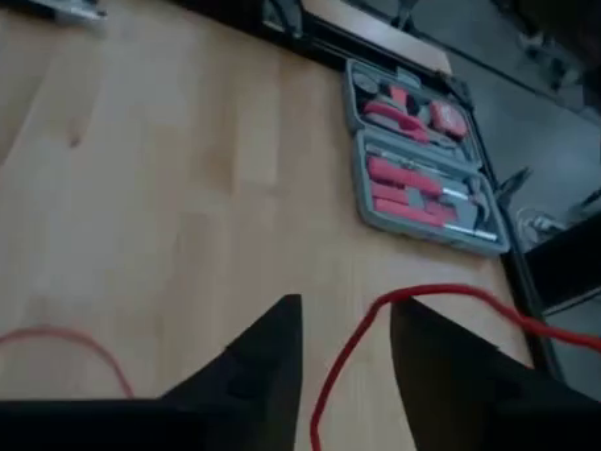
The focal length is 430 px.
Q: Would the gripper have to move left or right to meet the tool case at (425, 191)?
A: right
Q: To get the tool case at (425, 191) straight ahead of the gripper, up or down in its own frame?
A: down
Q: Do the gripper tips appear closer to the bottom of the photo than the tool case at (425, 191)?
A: yes
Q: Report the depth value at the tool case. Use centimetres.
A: 49.5
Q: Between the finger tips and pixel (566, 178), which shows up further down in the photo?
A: the finger tips
